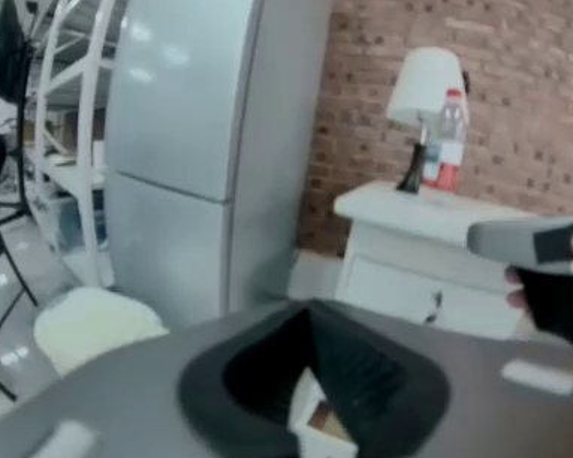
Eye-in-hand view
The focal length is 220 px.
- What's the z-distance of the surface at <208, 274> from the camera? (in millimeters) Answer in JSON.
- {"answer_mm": 496}
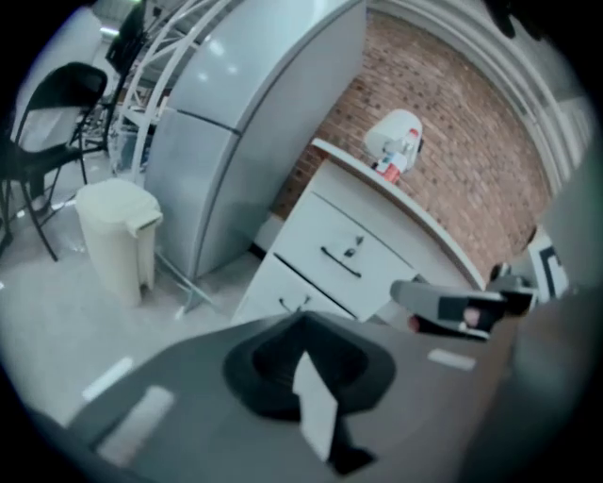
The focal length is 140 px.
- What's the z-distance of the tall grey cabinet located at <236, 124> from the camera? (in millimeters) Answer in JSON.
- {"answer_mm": 284}
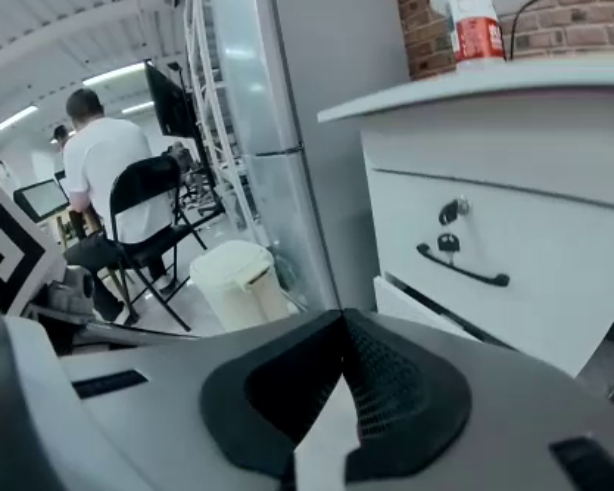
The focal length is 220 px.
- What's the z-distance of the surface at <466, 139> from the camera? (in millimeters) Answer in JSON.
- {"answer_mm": 146}
